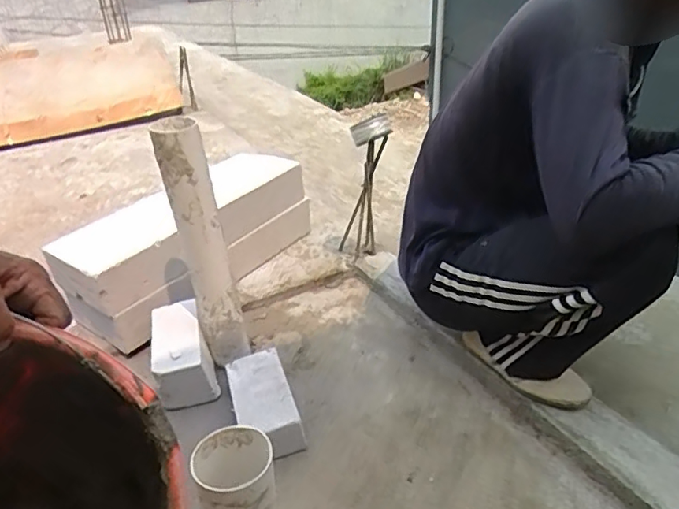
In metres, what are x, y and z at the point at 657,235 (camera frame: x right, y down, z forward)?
(0.387, -0.023, 0.663)

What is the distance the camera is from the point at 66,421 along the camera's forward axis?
52.2 centimetres

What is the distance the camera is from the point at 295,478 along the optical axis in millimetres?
887

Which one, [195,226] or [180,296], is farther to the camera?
[180,296]

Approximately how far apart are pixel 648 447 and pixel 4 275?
0.90 metres

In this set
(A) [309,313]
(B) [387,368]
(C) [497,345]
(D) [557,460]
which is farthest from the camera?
(A) [309,313]

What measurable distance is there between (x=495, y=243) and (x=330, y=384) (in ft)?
1.41

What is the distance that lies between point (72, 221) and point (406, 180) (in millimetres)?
1096

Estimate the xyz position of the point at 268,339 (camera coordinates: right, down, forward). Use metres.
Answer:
(-0.154, 0.183, 1.175)

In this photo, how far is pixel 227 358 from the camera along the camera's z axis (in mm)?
1075

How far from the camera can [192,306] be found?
1.11m

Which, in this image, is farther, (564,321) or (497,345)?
(497,345)

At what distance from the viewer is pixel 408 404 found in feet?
3.31

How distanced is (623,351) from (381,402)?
1.648 ft

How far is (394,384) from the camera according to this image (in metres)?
1.05

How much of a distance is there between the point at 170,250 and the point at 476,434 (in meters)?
0.72

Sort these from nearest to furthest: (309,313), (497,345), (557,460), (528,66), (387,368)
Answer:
(528,66)
(557,460)
(497,345)
(387,368)
(309,313)

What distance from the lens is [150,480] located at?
0.51 meters

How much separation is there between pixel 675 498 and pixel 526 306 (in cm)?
34.2

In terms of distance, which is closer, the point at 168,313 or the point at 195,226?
the point at 195,226

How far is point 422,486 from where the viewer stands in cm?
86.6

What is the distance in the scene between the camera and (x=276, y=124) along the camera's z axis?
2.47 meters

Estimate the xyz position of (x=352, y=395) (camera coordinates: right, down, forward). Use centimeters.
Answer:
(2.5, 26.6, 103.0)
